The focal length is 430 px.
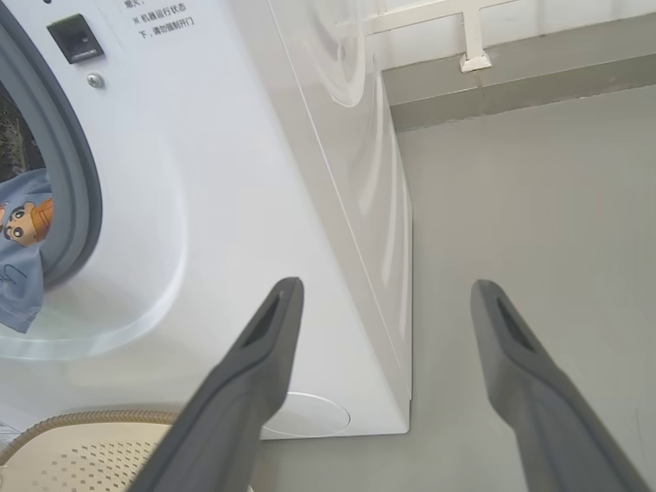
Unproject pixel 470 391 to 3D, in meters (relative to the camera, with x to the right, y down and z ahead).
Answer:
(0.158, 0.161, 0.465)

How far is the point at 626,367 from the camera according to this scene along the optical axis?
41.6cm

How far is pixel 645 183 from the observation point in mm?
574

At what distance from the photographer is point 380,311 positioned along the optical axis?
38.8 centimetres

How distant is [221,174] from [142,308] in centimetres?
18.5

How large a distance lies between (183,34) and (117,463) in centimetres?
50.9

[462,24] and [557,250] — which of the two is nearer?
[557,250]

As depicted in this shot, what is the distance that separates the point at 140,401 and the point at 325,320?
0.261 metres

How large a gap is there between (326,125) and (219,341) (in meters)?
0.201

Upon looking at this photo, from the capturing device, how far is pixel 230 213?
0.267 meters

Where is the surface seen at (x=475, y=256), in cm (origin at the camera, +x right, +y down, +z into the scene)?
(21.5, 1.5, 59.9)

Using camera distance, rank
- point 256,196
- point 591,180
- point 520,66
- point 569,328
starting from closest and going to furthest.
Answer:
1. point 256,196
2. point 569,328
3. point 591,180
4. point 520,66

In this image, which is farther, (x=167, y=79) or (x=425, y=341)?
(x=425, y=341)

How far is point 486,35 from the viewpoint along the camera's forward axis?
2.867ft

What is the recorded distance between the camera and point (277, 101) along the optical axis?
0.221m

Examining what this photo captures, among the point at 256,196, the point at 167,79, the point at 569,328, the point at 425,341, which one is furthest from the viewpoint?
the point at 425,341

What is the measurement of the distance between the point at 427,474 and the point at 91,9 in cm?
45.9

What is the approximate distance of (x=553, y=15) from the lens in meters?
0.827

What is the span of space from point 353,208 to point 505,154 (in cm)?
52.4

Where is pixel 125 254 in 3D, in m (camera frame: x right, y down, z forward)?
(-0.153, 0.006, 0.339)

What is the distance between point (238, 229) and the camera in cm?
27.5

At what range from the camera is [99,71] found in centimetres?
23.5

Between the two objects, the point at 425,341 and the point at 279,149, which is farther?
the point at 425,341
